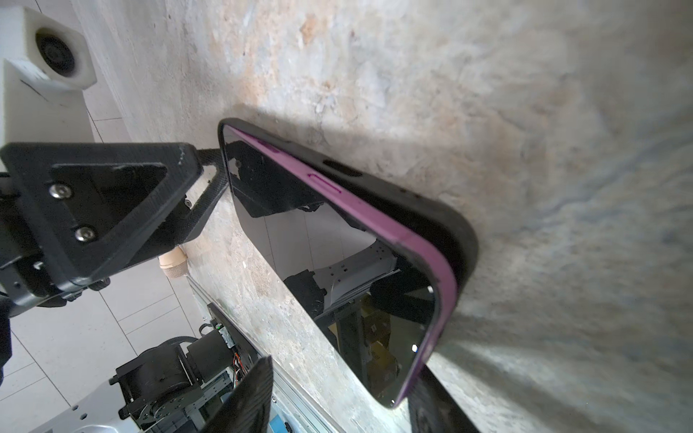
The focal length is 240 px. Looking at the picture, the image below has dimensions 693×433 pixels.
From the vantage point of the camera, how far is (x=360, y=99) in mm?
82

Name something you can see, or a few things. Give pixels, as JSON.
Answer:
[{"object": "black phone case", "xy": [446, 225]}, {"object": "purple-edged phone", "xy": [318, 244]}]

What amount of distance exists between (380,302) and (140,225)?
0.406ft

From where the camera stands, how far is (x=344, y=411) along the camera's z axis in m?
0.194

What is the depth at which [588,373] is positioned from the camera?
0.063 metres

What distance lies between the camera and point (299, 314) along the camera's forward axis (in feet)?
0.619

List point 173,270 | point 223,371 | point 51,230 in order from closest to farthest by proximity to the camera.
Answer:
1. point 51,230
2. point 223,371
3. point 173,270

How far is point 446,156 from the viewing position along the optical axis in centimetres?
6.9

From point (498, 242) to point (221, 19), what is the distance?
155mm

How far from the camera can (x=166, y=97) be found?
9.04 inches

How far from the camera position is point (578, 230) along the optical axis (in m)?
0.054

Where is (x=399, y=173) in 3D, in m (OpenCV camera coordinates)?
(0.022, -0.019, 0.081)

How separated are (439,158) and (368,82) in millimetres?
32

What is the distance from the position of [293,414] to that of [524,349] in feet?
1.037

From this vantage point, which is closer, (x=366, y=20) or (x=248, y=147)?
(x=366, y=20)

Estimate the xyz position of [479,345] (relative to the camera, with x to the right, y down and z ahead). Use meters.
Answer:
(0.050, 0.036, 0.084)

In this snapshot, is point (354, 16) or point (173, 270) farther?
point (173, 270)

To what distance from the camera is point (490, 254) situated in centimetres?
7.0
